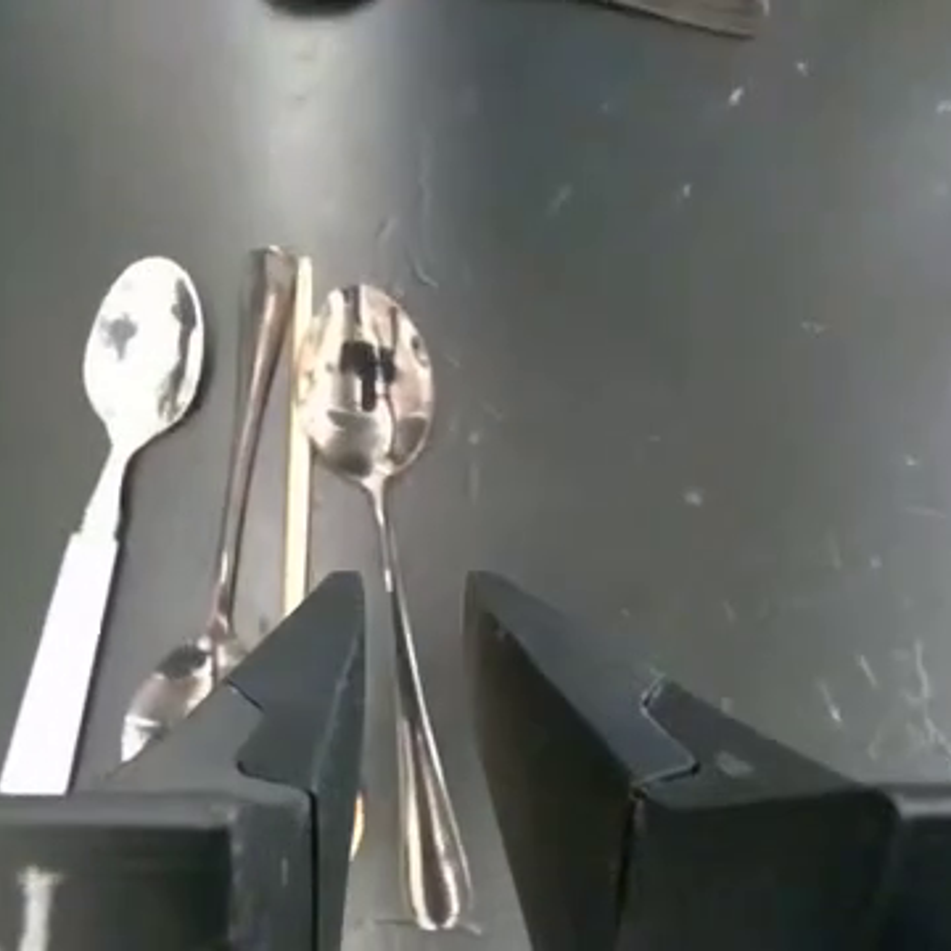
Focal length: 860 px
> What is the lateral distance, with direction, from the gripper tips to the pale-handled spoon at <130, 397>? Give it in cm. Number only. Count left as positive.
7.3
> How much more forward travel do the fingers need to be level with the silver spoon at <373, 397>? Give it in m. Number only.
0.148
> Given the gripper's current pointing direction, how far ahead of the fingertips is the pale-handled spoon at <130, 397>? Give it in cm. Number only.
14.0
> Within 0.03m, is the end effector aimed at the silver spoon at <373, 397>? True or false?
True
